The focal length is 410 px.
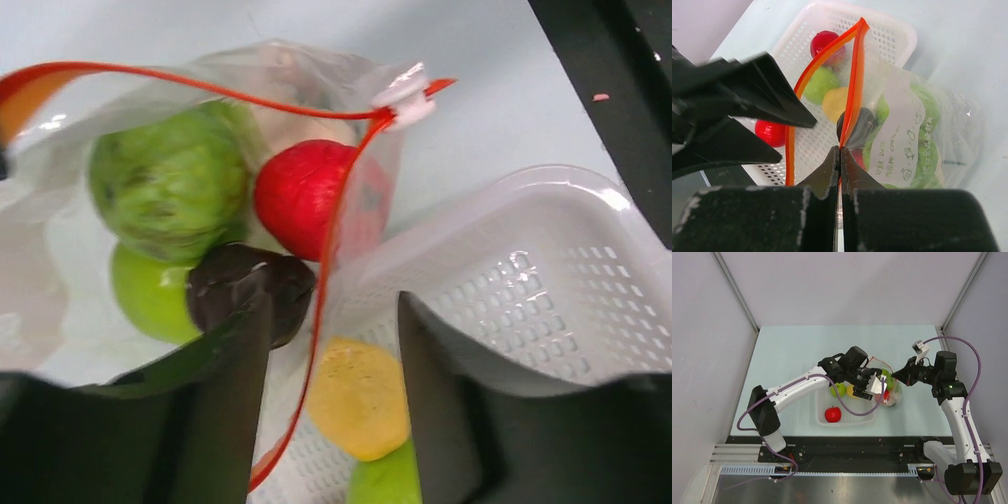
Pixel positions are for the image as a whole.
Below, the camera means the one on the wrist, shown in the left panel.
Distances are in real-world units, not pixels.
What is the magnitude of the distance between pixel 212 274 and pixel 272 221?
37mm

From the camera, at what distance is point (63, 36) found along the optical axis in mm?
411

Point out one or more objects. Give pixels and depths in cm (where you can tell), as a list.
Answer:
- green fruit [383, 478]: 26.1 cm
- clear zip-top bag [63, 263]
- red fruit [305, 193]: 18.3 cm
- white slider [404, 99]
- lemon [357, 399]: 25.0 cm
- pale green cabbage [170, 184]: 16.9 cm

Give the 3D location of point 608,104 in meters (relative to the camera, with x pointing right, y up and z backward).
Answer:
(0.171, 0.089, -0.256)

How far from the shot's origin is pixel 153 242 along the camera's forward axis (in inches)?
7.03

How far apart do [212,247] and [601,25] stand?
27.2 cm

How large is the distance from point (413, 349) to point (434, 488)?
3.5cm

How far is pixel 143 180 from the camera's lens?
169 mm

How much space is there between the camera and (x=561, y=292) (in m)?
0.261

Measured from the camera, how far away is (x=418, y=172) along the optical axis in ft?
0.969

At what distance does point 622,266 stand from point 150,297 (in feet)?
0.767

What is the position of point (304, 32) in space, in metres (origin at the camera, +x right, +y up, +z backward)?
(-0.027, 0.167, -0.319)

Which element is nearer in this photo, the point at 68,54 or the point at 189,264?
the point at 189,264

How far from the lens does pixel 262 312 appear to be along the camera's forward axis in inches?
4.92

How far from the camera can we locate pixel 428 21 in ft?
0.936

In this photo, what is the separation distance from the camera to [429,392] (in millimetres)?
95

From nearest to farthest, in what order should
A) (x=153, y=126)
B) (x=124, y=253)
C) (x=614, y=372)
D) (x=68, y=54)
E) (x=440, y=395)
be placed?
(x=440, y=395) < (x=153, y=126) < (x=124, y=253) < (x=614, y=372) < (x=68, y=54)

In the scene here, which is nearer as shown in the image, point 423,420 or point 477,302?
point 423,420
